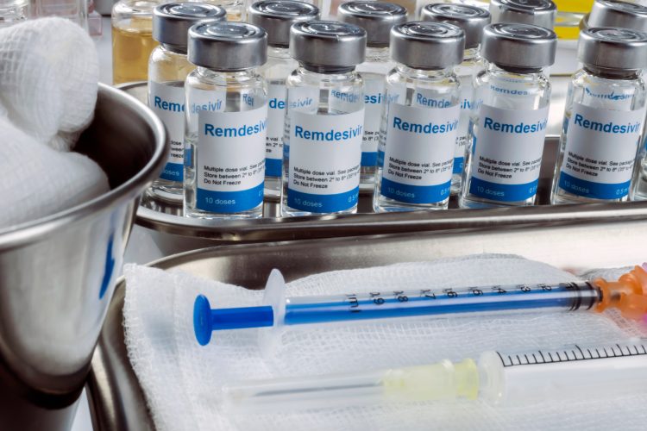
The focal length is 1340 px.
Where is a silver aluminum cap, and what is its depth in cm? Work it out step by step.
Location: (228, 46)
Edges: (189, 44), (266, 47)
Size in pixels = √((266 - 189)² + (47 - 44)²) = 77 px
Physical size ≈ 2.0 cm
Distance = focal length · physical size / size in pixels = 1340 · 2.0 / 77 = 34.8 cm
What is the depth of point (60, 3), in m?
0.480
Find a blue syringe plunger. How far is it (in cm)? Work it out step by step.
Location: (227, 318)
Edges: (193, 321), (273, 315)
Size in pixels = √((273 - 193)² + (321 - 315)²) = 80 px
Physical size ≈ 1.8 cm
Distance = focal length · physical size / size in pixels = 1340 · 1.8 / 80 = 30.1 cm
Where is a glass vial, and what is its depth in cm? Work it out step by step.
Location: (225, 121)
Edges: (223, 217), (229, 22)
Size in pixels = √((229 - 223)² + (217 - 22)²) = 195 px
Physical size ≈ 5.2 cm
Distance = focal length · physical size / size in pixels = 1340 · 5.2 / 195 = 35.7 cm
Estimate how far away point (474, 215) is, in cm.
37.3
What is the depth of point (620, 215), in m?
0.380
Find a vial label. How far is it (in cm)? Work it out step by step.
Location: (230, 160)
Edges: (223, 212), (237, 112)
Size in pixels = √((237 - 223)² + (212 - 112)²) = 101 px
Physical size ≈ 2.7 cm
Distance = focal length · physical size / size in pixels = 1340 · 2.7 / 101 = 35.8 cm
